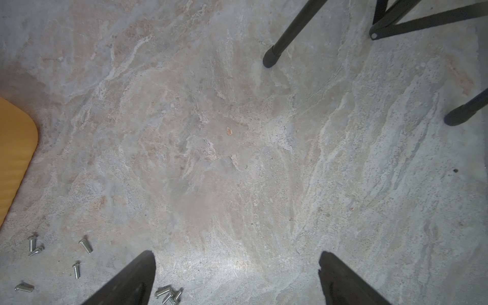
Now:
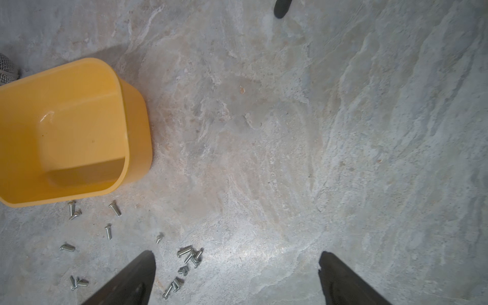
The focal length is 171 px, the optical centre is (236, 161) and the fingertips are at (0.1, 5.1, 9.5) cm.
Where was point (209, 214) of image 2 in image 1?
[191, 253]
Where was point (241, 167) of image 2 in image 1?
[225, 208]
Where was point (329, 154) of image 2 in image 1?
[308, 200]
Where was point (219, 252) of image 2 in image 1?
[200, 292]
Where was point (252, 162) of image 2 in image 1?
[236, 202]
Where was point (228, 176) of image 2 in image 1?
[212, 216]
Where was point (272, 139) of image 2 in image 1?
[257, 181]
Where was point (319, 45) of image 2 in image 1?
[303, 98]
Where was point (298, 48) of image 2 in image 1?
[284, 98]
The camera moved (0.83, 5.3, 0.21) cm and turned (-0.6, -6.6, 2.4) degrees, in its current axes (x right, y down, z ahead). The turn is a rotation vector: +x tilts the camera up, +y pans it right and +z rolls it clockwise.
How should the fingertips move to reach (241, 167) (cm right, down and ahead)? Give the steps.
In image 1: (225, 208)
Lens distortion: small, but non-square pixels can throw off triangulation
Estimated depth: about 25.4 cm
Right of the camera = (x - centre x) * depth / focal length = (241 - 236) * 25.4 / 171 = 0.7 cm
Down from the camera = (y - centre y) * depth / focal length = (167 - 161) * 25.4 / 171 = 0.9 cm
From the fingertips = (right, down, depth) - fingertips = (0.7, 0.9, 25.4) - (0.1, 5.1, 9.5) = (0.6, -4.2, 15.9) cm
Between the fingers? no
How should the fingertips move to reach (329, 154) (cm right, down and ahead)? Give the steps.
In image 1: (308, 200)
Lens distortion: small, but non-square pixels can throw off triangulation
Estimated depth: about 23.1 cm
Right of the camera: about 12.5 cm
Down from the camera: about -0.8 cm
From the fingertips = (right, down, depth) - fingertips = (12.5, -0.8, 23.1) - (0.1, 5.1, 9.5) = (12.4, -5.9, 13.6) cm
Between the fingers? no
